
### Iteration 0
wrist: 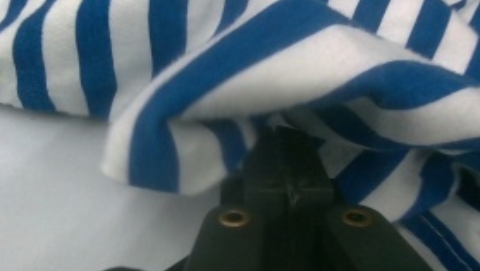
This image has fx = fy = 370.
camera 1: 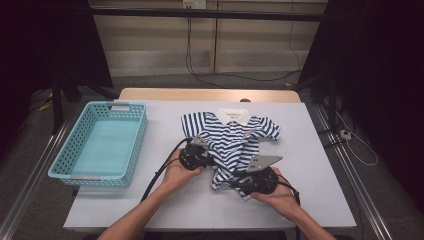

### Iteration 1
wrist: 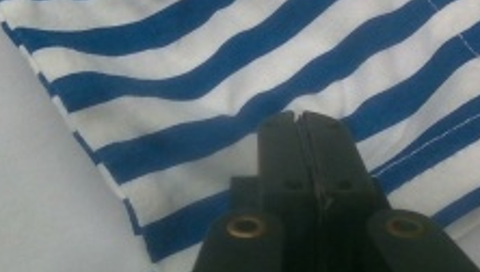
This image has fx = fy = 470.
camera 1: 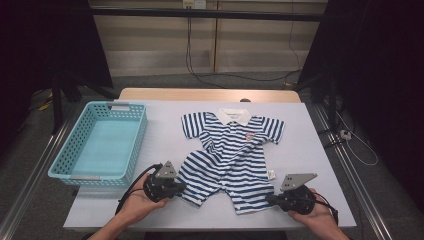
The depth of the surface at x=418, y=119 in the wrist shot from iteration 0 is 7.4 cm.
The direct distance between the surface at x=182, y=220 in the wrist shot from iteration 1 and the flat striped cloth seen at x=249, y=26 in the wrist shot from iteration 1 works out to 5.0 cm.
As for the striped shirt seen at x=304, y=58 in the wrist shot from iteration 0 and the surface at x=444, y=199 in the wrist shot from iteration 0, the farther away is the surface at x=444, y=199 in the wrist shot from iteration 0.
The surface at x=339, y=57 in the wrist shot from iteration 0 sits 7.3 cm from the camera.
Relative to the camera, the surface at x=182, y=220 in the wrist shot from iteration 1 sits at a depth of 9.0 cm.
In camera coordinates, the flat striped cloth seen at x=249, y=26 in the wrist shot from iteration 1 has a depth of 11.2 cm.
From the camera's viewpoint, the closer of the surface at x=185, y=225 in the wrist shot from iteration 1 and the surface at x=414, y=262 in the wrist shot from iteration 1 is the surface at x=414, y=262 in the wrist shot from iteration 1.
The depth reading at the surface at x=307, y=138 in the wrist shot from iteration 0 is 9.9 cm.
